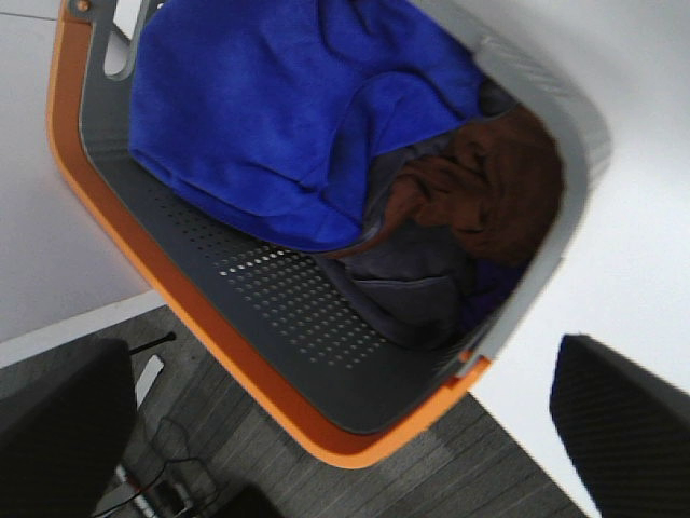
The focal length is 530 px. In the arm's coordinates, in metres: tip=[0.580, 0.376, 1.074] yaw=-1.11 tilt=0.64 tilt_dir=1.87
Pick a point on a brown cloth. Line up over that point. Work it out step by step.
Brown cloth: at (491, 183)
Where the gripper would land: (614, 184)
Gap right in the picture: about -0.073 m
Gap up in the picture: about -0.002 m
Picture right, in the arm's axes = (cos(yaw), sin(yaw)) = (cos(-1.11), sin(-1.11)) = (0.445, -0.896)
Picture up, in the arm's axes = (-sin(yaw), cos(yaw)) = (0.896, 0.445)
Move = gap right * picture right + gap up * picture up = -0.073 * (0.445, -0.896) + (-0.002) * (0.896, 0.445) = (-0.034, 0.065) m
Target = tip + move = (0.580, 0.376) + (-0.034, 0.065) = (0.546, 0.441) m
Length of the move = sqrt((-0.034)^2 + 0.065^2) = 0.073 m
Already lined up (within 0.02 m)? 0.073 >= 0.02, so no
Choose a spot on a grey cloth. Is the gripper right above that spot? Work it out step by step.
Grey cloth: at (414, 291)
Where the gripper would land: (614, 184)
Gap right in the picture: about -0.112 m
Gap up in the picture: about -0.085 m
Picture right, in the arm's axes = (cos(yaw), sin(yaw)) = (cos(-1.11), sin(-1.11)) = (0.445, -0.896)
Picture up, in the arm's axes = (-sin(yaw), cos(yaw)) = (0.896, 0.445)
Move = gap right * picture right + gap up * picture up = -0.112 * (0.445, -0.896) + (-0.085) * (0.896, 0.445) = (-0.126, 0.063) m
Target = tip + move = (0.580, 0.376) + (-0.126, 0.063) = (0.454, 0.439) m
Length of the move = sqrt((-0.126)^2 + 0.063^2) = 0.141 m
Lined up (within 0.02 m)? 0.141 >= 0.02, so no
